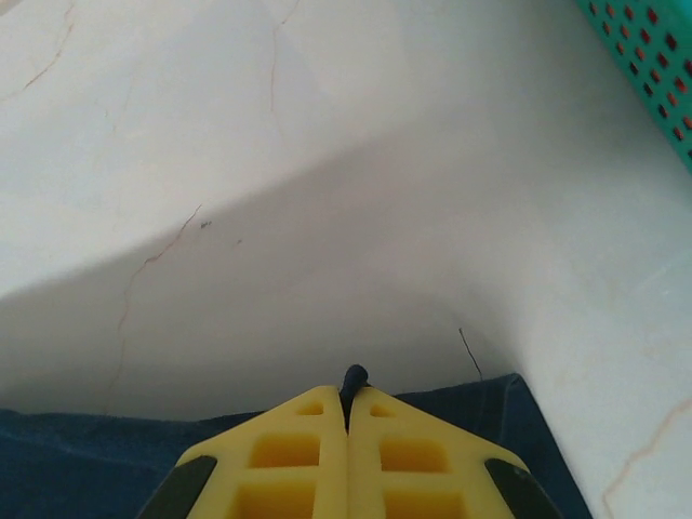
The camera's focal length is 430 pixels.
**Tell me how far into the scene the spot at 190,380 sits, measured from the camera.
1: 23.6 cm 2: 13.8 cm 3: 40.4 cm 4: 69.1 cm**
1: 23.6 cm

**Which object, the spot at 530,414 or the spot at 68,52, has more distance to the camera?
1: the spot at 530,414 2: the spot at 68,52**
2: the spot at 68,52

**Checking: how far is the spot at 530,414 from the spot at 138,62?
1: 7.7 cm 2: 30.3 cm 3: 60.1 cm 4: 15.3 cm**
2: 30.3 cm

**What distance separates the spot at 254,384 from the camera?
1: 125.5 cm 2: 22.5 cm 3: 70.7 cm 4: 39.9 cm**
2: 22.5 cm

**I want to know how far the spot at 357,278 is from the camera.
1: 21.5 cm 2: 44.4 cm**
1: 21.5 cm

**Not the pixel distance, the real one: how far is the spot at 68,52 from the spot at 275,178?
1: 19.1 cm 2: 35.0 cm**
1: 19.1 cm

